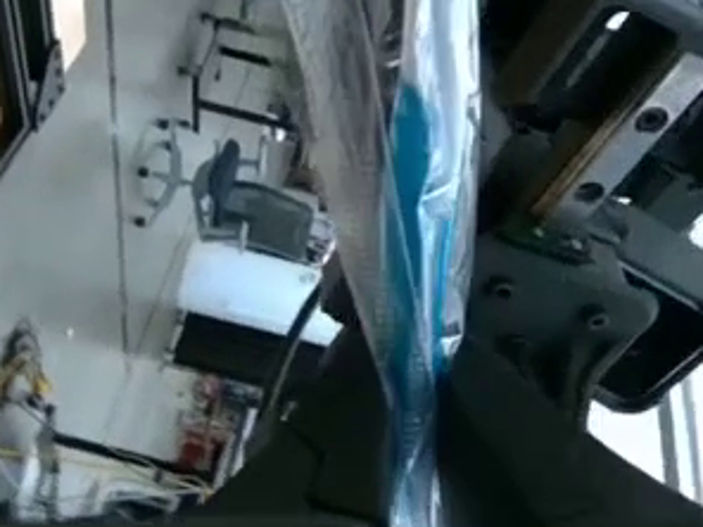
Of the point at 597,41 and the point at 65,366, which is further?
the point at 65,366

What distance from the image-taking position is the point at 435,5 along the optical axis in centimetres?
9.6

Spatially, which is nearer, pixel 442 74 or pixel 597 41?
pixel 442 74

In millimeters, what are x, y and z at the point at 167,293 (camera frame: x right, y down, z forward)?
(-1417, 224, 5916)

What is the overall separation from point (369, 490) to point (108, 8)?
3.72m

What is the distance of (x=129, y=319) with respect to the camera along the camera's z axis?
17.294 ft

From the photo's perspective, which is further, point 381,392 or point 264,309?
point 264,309

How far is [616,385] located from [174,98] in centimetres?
505.3

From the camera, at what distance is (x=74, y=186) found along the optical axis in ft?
12.13

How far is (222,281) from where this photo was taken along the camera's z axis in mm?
5761

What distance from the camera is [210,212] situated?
16.004 feet

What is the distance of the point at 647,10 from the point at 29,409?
13.097 ft

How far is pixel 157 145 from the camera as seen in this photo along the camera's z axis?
16.103ft

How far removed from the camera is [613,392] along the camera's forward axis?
23.8cm

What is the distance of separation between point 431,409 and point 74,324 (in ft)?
14.79

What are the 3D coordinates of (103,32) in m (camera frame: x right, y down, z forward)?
(-1.131, -1.056, 3.441)

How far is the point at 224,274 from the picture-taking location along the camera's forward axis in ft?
18.90

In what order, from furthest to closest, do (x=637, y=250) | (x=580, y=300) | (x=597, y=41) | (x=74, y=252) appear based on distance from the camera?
(x=74, y=252)
(x=637, y=250)
(x=580, y=300)
(x=597, y=41)

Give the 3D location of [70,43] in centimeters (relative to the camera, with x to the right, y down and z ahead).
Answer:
(-28.0, -21.9, 75.0)

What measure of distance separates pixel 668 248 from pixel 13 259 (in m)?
3.34

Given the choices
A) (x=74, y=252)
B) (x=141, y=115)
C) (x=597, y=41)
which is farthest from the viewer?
(x=141, y=115)

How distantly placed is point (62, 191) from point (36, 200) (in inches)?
10.33

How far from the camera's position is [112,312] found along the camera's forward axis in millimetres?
5053
